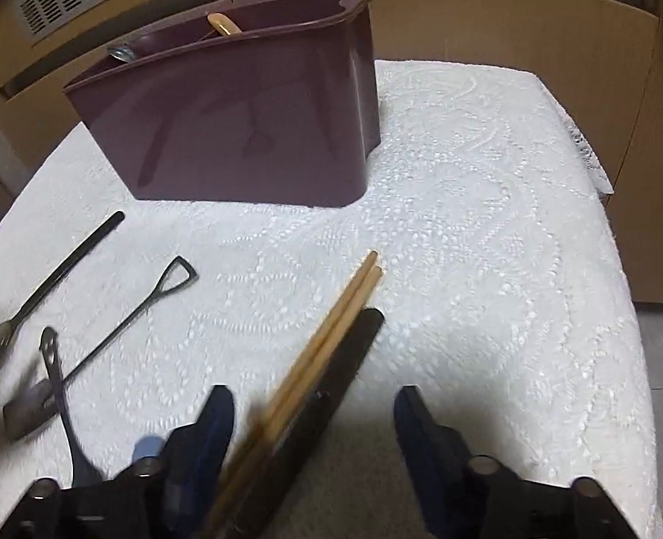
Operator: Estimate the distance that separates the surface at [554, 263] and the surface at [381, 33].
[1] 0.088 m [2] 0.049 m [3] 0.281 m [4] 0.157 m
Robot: [3] 0.281 m
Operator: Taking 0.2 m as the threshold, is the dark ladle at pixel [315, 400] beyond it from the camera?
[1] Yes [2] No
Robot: [2] No
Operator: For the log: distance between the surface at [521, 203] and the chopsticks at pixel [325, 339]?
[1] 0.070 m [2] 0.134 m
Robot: [2] 0.134 m
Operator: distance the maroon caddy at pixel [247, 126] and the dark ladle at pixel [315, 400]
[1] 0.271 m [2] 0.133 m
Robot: [2] 0.133 m
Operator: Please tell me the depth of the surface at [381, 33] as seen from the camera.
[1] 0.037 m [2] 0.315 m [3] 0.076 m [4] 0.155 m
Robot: [2] 0.315 m
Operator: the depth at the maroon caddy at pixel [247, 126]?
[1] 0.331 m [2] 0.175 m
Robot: [2] 0.175 m
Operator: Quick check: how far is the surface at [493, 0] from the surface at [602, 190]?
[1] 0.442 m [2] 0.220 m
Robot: [2] 0.220 m
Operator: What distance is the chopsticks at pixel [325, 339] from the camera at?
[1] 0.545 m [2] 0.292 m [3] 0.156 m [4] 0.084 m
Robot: [3] 0.156 m
